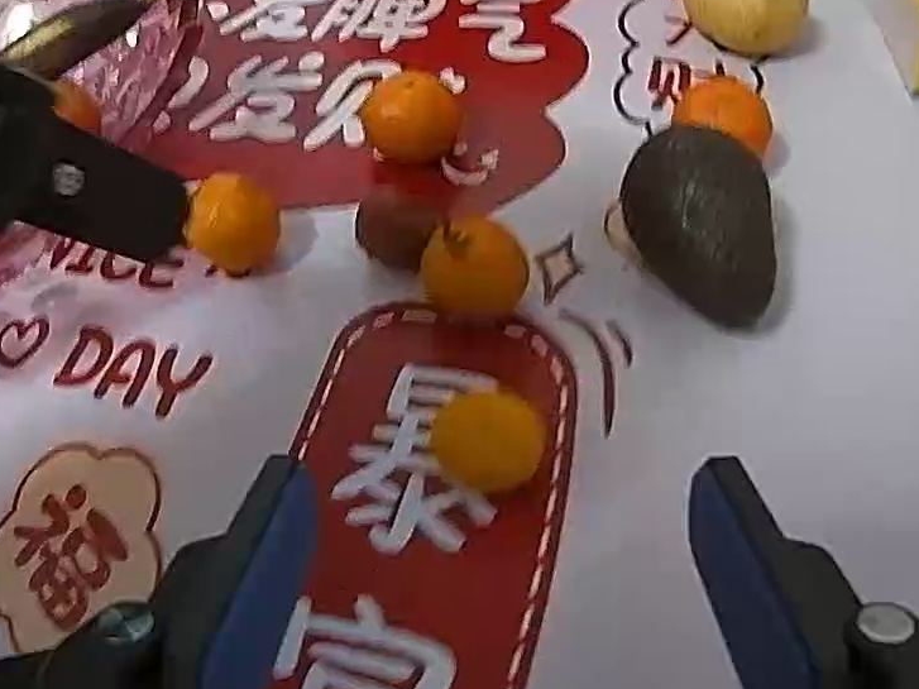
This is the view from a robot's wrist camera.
Input: Suppose the avocado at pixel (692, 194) and the small orange at pixel (474, 262) swapped positions. From the camera's view, which side of the avocado would the small orange at pixel (474, 262) sit on, left or right?
A) right B) left
Output: A)
Input: To nest the avocado onto the small orange at pixel (474, 262), which horizontal direction must the avocado move as the camera sees it: left or right?
A) left B) right
Output: A)
Input: After a horizontal flip (left swapped with right), which half of the image would the smaller bright orange at pixel (713, 103) be in, left or right?
A) right B) left
Output: B)
